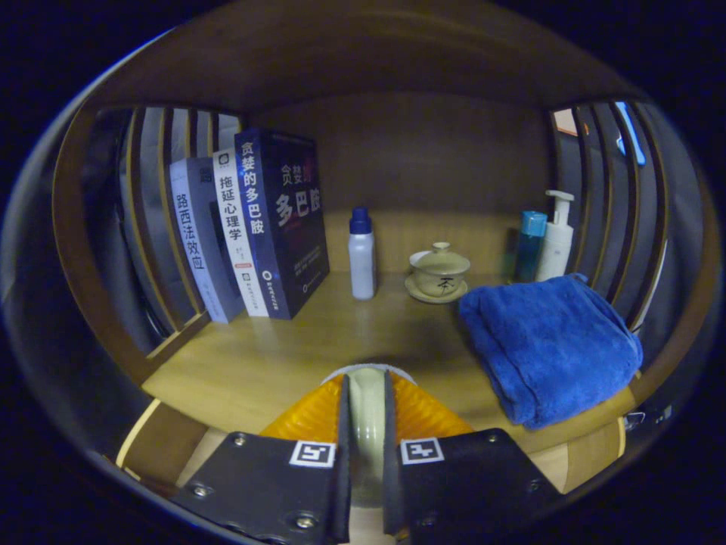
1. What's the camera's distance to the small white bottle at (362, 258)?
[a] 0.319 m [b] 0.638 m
a
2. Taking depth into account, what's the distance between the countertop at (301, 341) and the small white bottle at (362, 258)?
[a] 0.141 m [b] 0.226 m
a
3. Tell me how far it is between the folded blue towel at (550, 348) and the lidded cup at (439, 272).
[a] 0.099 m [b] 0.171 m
b
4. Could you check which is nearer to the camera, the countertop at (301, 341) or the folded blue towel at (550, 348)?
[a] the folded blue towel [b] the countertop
a
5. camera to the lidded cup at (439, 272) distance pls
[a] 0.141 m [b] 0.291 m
b
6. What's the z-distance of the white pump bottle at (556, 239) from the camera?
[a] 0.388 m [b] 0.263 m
b
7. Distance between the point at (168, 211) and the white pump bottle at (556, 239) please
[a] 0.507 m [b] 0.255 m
a
